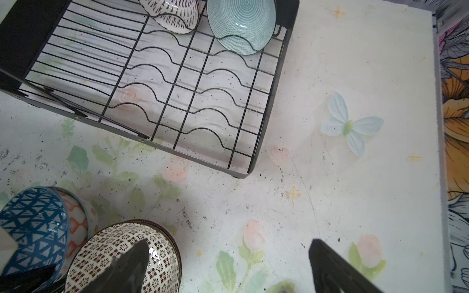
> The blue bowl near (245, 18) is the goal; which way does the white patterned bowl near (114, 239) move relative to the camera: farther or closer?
Farther.
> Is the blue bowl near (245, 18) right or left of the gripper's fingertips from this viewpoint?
Right.
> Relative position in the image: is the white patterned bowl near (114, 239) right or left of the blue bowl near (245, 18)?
Left.
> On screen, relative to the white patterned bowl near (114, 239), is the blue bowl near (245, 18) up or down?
Up.
